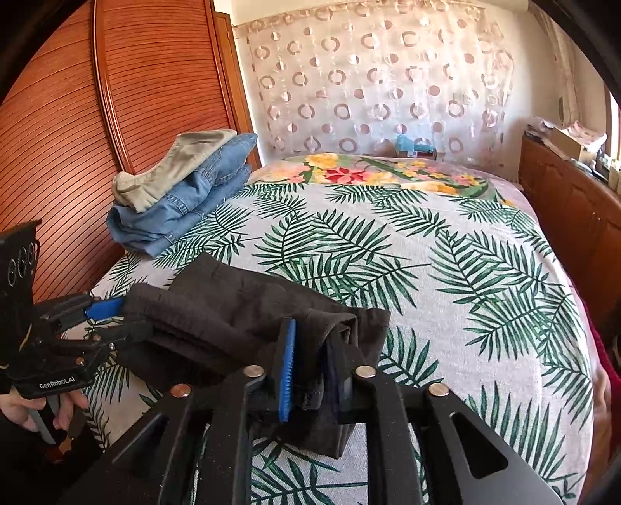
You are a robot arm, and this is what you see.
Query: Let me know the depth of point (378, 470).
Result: Looks like 4.1cm.
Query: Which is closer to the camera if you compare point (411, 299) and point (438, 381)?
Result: point (438, 381)
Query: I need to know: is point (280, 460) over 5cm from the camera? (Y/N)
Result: Y
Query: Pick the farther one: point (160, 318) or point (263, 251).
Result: It would be point (263, 251).
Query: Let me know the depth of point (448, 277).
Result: Approximately 20.5cm.
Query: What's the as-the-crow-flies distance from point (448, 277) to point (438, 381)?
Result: It comes to 10.5cm.
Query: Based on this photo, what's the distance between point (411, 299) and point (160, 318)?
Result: About 20.6cm, straight-line.
